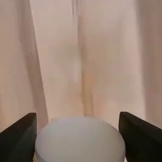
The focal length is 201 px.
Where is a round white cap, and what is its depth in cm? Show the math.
Position in the image: (80, 147)
Opposite edges: (35, 152), (124, 152)
Apparent size = 124 - 35 = 89 px
True size ≈ 3.9 cm
Depth = focal length × true size / apparent size = 201 × 3.9 / 89 = 8.8 cm
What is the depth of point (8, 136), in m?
0.08
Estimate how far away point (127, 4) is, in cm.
16.0
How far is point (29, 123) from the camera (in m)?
0.09
